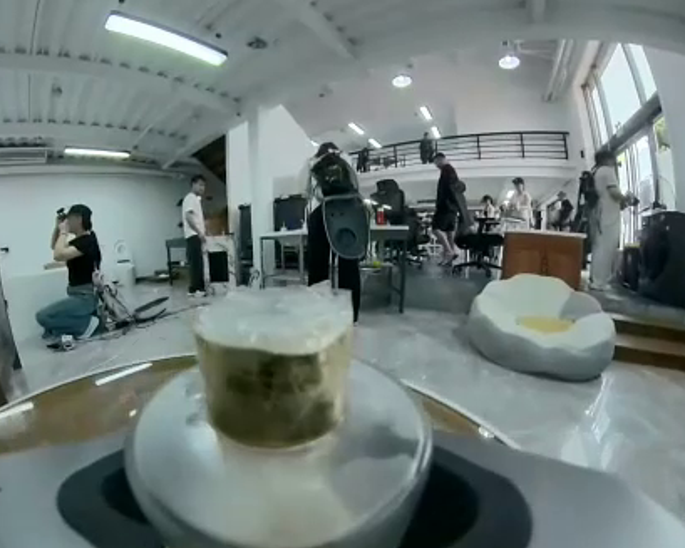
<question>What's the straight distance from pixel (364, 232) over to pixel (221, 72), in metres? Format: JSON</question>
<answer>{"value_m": 2.90}</answer>
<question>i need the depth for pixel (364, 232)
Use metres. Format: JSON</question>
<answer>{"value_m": 1.80}</answer>
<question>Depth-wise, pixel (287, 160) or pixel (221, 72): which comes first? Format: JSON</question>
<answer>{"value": "pixel (221, 72)"}</answer>
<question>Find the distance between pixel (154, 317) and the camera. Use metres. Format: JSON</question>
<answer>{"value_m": 1.99}</answer>
